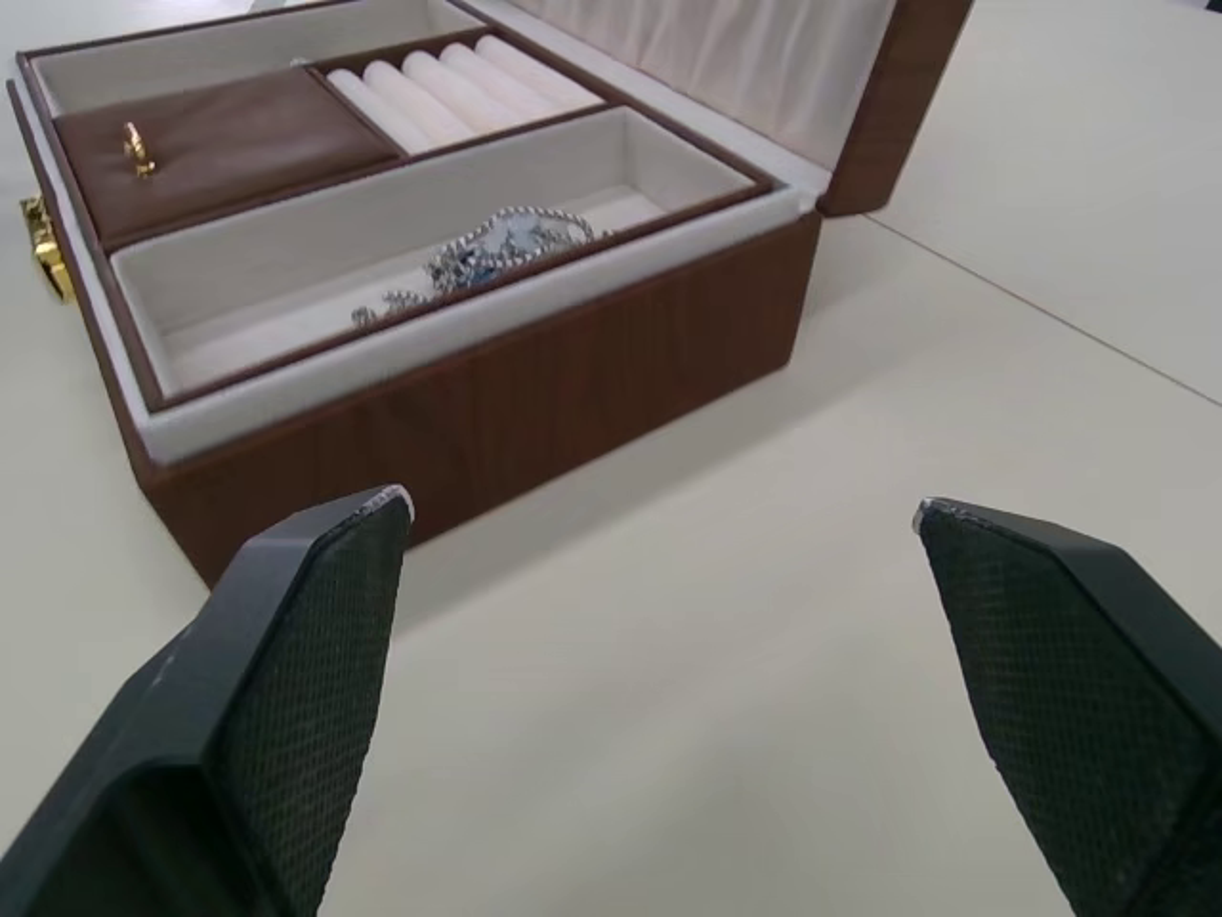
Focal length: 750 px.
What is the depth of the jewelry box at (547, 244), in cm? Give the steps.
Real size ~ 19.2 cm
Opposite edges: (84, 322), (892, 186)
Size in the image = sqrt((892 - 84)**2 + (322 - 186)**2) = 819 px
Distance from the camera = focal length * real size / size in the image = 750 * 19.2 / 819 = 17.6 cm
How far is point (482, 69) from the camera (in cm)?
25.8
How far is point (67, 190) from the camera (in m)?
0.182
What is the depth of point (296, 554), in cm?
7.2
